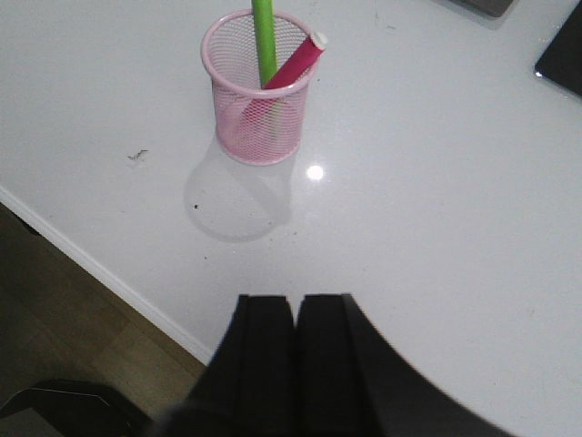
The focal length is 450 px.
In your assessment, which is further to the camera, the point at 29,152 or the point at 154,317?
the point at 29,152

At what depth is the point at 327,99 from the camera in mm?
450

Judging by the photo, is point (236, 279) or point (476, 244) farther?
point (476, 244)

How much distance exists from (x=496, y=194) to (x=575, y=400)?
17.5cm

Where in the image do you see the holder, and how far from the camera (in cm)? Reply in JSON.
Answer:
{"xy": [260, 95], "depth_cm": 32.1}

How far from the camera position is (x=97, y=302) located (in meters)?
1.120

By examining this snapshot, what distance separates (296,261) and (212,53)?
0.582 ft

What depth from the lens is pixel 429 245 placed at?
38.4 cm

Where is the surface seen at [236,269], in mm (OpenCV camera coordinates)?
(-41, 49, 362)

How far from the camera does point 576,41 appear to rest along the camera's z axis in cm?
51.5

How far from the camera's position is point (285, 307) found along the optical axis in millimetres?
109

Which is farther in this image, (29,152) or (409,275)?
(29,152)

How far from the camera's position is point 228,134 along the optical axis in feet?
1.258

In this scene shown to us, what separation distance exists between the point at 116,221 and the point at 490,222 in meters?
0.322

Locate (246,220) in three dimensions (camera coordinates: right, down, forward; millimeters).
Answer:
(-35, 11, 382)

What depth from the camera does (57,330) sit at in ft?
3.556

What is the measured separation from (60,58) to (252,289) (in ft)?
1.002

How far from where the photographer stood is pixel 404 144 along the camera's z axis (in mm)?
432
